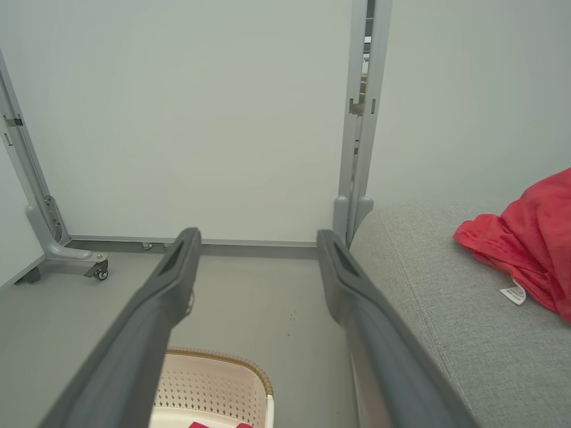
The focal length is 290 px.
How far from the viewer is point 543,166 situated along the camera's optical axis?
32.12 inches

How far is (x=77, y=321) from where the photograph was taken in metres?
0.721

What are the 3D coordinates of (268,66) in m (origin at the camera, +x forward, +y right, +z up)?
(0.729, -0.044, 0.371)

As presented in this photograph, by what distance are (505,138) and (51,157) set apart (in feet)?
4.269

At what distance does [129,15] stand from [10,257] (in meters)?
0.746

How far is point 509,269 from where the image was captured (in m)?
0.338

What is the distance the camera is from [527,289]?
321 millimetres

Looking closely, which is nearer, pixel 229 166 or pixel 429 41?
pixel 429 41

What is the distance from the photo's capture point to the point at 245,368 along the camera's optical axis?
470mm

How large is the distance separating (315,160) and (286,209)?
6.81 inches

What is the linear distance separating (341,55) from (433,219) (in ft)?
1.519

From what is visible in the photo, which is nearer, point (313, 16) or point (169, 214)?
point (313, 16)

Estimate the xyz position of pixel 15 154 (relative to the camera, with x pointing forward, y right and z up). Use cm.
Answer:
(73.2, -77.8, 17.2)

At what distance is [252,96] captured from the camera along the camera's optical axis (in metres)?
0.760

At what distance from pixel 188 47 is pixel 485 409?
846mm

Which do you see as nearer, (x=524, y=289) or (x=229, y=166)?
(x=524, y=289)

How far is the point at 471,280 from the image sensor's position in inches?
14.22

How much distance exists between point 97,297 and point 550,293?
97.6 centimetres

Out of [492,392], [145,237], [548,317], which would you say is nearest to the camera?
[492,392]

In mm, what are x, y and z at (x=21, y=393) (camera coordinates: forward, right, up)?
(540, -566, -389)

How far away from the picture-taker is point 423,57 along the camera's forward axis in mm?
716

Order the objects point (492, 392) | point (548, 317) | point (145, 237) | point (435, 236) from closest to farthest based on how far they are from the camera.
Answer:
point (492, 392), point (548, 317), point (435, 236), point (145, 237)

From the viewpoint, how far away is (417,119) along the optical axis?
777 millimetres
